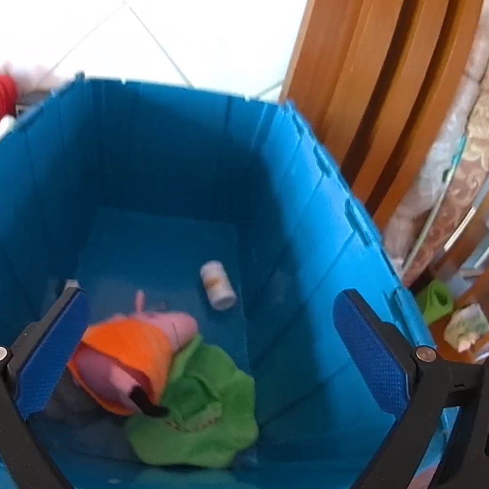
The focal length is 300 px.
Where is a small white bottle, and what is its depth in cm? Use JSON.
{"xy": [216, 284], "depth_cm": 50.1}
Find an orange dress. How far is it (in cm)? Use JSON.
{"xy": [131, 356], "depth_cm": 28.3}
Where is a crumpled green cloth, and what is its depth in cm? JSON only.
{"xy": [212, 419], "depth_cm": 32.7}
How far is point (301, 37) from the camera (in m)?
0.592
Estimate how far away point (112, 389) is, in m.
0.259
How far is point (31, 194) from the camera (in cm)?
32.6
